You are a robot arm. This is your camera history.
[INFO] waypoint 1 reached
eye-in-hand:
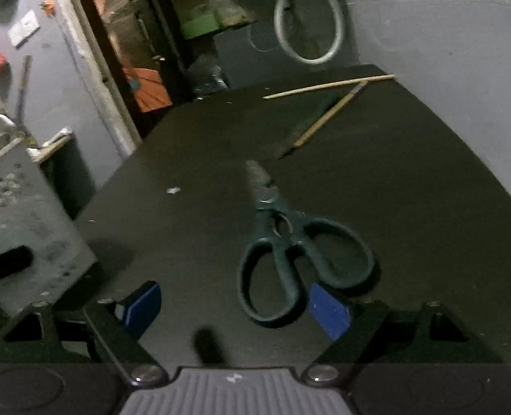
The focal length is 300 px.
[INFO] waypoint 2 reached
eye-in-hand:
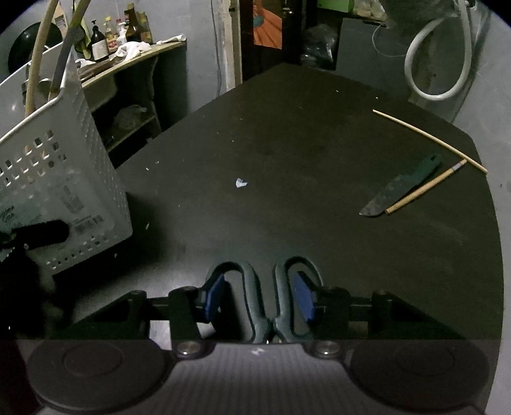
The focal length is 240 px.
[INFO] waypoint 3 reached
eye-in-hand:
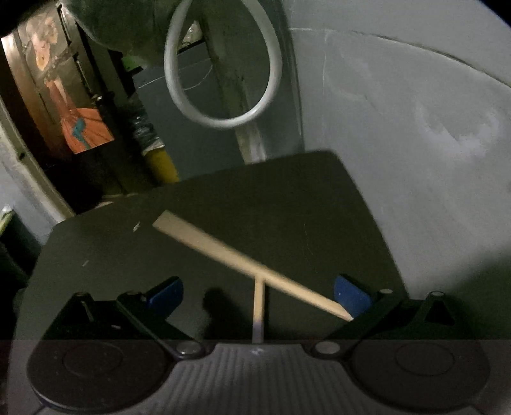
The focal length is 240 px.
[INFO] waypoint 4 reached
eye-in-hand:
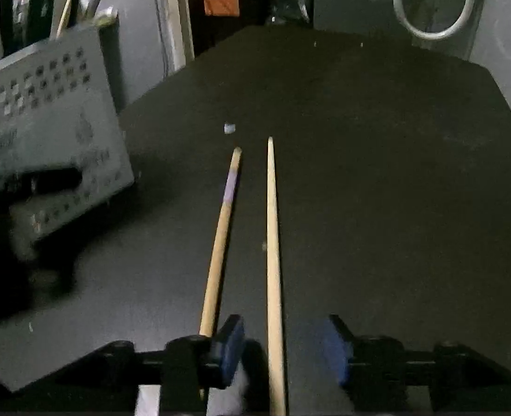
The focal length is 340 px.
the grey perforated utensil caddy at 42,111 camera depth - 19.3 centimetres.
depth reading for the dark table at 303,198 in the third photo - 19.6 centimetres.
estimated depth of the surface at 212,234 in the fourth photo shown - 24.1 centimetres.
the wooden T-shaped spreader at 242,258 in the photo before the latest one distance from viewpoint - 15.3 centimetres.
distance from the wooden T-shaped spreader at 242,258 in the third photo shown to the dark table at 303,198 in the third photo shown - 7.8 centimetres.
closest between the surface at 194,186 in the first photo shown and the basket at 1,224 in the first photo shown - The basket at 1,224 in the first photo shown.
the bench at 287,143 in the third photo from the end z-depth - 27.9 centimetres.
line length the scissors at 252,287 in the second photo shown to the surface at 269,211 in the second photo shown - 7.6 centimetres.
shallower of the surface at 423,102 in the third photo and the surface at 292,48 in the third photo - The surface at 423,102 in the third photo.
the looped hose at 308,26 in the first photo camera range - 74.9 centimetres.
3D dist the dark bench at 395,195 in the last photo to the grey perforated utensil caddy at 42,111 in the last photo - 26.9 centimetres.
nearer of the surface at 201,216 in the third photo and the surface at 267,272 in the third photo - The surface at 267,272 in the third photo.
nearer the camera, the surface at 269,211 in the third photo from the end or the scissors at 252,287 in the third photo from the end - The scissors at 252,287 in the third photo from the end.
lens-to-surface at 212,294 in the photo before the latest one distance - 14.1 centimetres.
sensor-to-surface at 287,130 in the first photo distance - 38.8 centimetres.
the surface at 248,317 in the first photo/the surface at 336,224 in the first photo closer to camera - The surface at 248,317 in the first photo.
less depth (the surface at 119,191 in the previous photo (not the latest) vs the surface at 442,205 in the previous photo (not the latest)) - The surface at 442,205 in the previous photo (not the latest).
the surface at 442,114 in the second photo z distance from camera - 49.6 centimetres.
